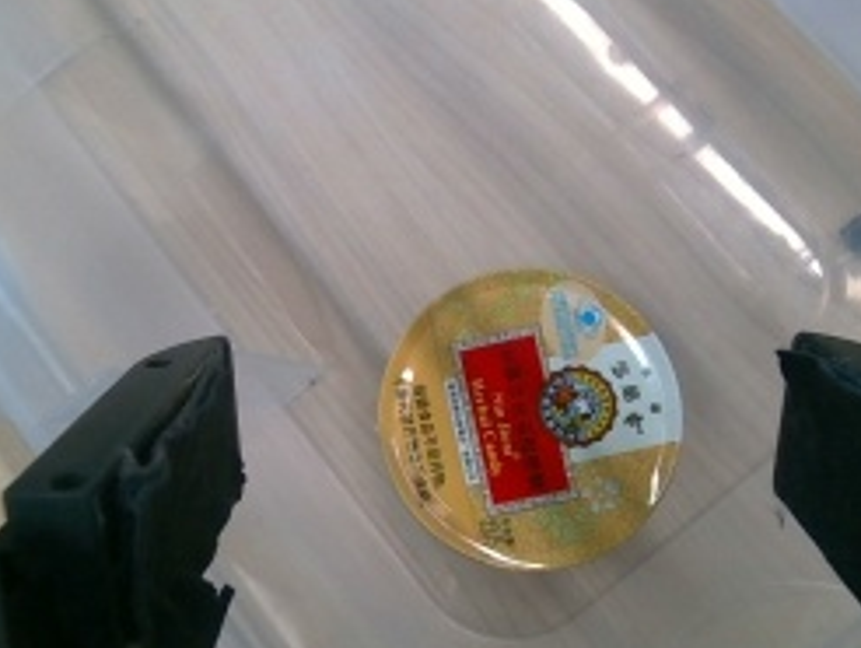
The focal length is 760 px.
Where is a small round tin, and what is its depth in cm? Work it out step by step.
Pixel: (530, 415)
Opposite edges: (379, 420), (680, 420)
Size in pixels = 680 − 379 = 301 px
Actual size ≈ 6.8 cm
Depth = focal length × actual size / size in pixels = 760 × 6.8 / 301 = 17.2 cm
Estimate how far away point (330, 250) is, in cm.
21.0
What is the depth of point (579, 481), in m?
0.17
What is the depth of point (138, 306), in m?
0.21
